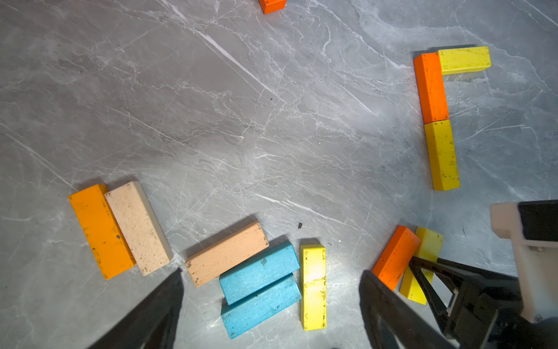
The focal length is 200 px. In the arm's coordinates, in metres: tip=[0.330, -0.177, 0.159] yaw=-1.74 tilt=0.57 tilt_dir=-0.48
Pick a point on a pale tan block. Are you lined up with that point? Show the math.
Pale tan block: pixel (126, 199)
Going straight down, the gripper lands at: (252, 227)
Error right in the image ≈ -0.127 m
Error up in the image ≈ 0.032 m
Image right, in the arm's axes = (cos(yaw), sin(yaw)) = (cos(-1.74), sin(-1.74)) = (-0.168, -0.986)
Image up, in the arm's axes = (-sin(yaw), cos(yaw)) = (0.986, -0.168)
Move = error right · image right + error up · image up = -0.127 · (-0.168, -0.986) + 0.032 · (0.986, -0.168) = (0.053, 0.120) m
Goal = tip + move = (0.330, -0.177) + (0.053, 0.120) = (0.383, -0.057) m
Distance to move = √(0.053² + 0.120²) = 0.131 m
Lined up (within 0.02 m)? 0.131 ≥ 0.02, so no
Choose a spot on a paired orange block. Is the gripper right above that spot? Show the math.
Paired orange block: pixel (392, 263)
Going straight down, the gripper lands at: (252, 227)
Error right in the image ≈ 0.181 m
Error up in the image ≈ -0.051 m
Image right, in the arm's axes = (cos(yaw), sin(yaw)) = (cos(-1.74), sin(-1.74)) = (-0.168, -0.986)
Image up, in the arm's axes = (-sin(yaw), cos(yaw)) = (0.986, -0.168)
Move = error right · image right + error up · image up = 0.181 · (-0.168, -0.986) + (-0.051) · (0.986, -0.168) = (-0.081, -0.170) m
Goal = tip + move = (0.330, -0.177) + (-0.081, -0.170) = (0.249, -0.347) m
Distance to move = √((-0.081)² + (-0.170)²) = 0.188 m
Lined up (within 0.02 m)? 0.188 ≥ 0.02, so no
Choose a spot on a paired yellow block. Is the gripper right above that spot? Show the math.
Paired yellow block: pixel (438, 128)
Going straight down, the gripper lands at: (252, 227)
Error right in the image ≈ 0.258 m
Error up in the image ≈ 0.115 m
Image right, in the arm's axes = (cos(yaw), sin(yaw)) = (cos(-1.74), sin(-1.74)) = (-0.168, -0.986)
Image up, in the arm's axes = (-sin(yaw), cos(yaw)) = (0.986, -0.168)
Move = error right · image right + error up · image up = 0.258 · (-0.168, -0.986) + 0.115 · (0.986, -0.168) = (0.070, -0.274) m
Goal = tip + move = (0.330, -0.177) + (0.070, -0.274) = (0.400, -0.451) m
Distance to move = √(0.070² + (-0.274)²) = 0.283 m
Lined up (within 0.02 m)? 0.283 ≥ 0.02, so no
